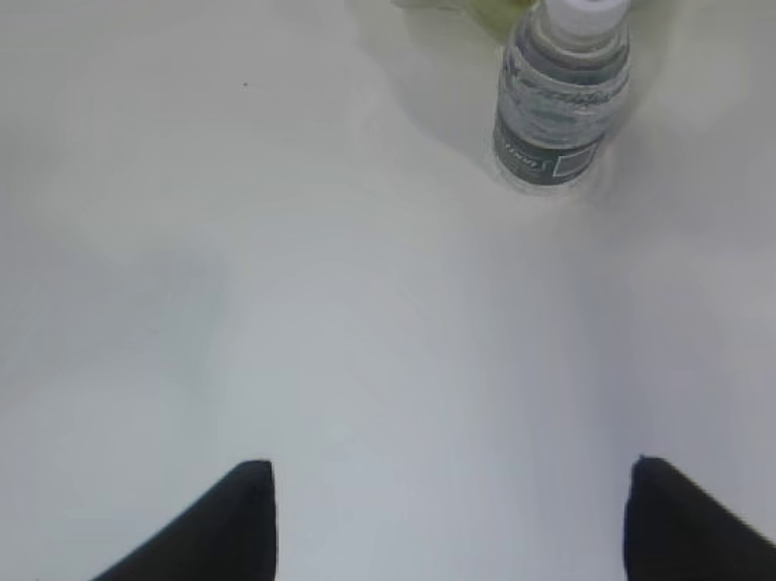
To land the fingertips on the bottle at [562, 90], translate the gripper 5.0 cm right, 5.7 cm up and 22.1 cm forward.
